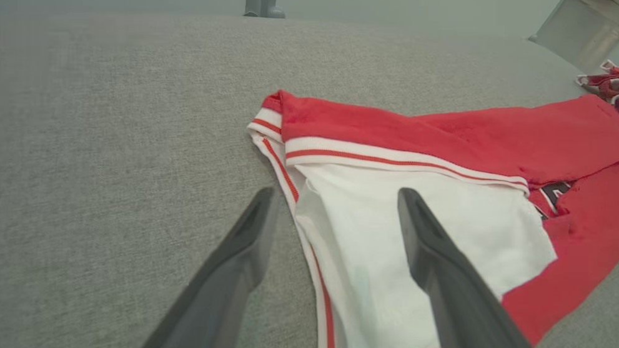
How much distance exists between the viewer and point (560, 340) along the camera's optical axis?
6.62 inches

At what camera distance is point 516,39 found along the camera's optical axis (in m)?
0.53

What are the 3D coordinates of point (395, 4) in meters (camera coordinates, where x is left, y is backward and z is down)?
(-0.217, -0.759, -0.431)

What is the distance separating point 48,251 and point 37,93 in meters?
0.12

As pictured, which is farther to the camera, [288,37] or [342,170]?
[288,37]

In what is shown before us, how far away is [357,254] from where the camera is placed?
0.15 m

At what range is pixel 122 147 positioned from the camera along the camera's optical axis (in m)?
0.18

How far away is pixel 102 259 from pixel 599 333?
0.976 ft

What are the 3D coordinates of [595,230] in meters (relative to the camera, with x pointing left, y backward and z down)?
(-0.225, -0.217, 0.044)

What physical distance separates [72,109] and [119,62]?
0.06m

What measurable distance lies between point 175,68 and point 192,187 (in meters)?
0.12

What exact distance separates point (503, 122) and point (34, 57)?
372mm

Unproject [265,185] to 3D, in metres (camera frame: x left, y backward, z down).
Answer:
(0.027, -0.187, 0.007)

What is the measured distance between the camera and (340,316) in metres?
0.14

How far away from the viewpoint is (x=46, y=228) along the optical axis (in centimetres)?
14.7

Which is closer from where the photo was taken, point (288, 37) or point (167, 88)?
point (167, 88)

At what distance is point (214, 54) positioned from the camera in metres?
0.27

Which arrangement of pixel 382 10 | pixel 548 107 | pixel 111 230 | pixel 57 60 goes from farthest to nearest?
pixel 382 10, pixel 548 107, pixel 57 60, pixel 111 230

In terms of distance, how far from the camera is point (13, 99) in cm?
19.4

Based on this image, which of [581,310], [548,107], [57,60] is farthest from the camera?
[548,107]

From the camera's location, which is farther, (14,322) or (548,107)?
(548,107)

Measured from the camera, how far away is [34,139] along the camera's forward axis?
177 mm

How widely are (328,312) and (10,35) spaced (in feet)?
1.02
